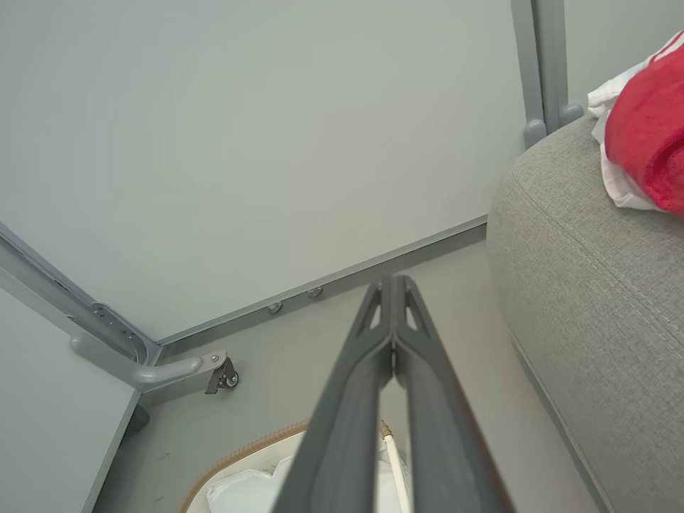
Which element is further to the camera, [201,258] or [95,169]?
[201,258]

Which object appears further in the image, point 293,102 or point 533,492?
point 293,102

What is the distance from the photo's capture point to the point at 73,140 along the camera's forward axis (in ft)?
1.967

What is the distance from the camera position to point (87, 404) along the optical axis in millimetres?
678

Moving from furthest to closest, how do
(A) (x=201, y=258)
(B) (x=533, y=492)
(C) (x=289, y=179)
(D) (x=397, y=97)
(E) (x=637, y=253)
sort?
(A) (x=201, y=258) → (C) (x=289, y=179) → (D) (x=397, y=97) → (B) (x=533, y=492) → (E) (x=637, y=253)

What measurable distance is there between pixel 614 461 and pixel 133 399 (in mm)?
840

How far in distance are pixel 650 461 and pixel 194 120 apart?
67.3cm

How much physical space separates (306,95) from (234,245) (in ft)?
1.090

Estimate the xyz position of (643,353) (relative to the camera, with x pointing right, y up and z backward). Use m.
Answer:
(0.179, -0.058, -0.187)

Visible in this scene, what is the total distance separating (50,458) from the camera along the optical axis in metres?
0.593

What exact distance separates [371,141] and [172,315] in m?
0.603

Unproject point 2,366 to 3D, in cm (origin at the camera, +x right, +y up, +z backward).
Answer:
(-53.2, -17.3, -58.2)

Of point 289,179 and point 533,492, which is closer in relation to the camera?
point 533,492

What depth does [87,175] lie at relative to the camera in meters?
0.637

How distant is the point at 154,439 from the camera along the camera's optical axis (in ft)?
2.549

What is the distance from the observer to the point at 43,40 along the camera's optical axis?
509mm

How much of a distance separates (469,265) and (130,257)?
0.695m

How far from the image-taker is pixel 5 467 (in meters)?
0.534

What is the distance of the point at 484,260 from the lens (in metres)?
0.712

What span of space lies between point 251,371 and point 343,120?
55.9cm

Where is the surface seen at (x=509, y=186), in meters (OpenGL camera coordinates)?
(0.177, 0.074, -0.351)

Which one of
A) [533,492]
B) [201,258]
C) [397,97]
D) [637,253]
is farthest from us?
[201,258]

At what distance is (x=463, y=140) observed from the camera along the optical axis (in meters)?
0.607
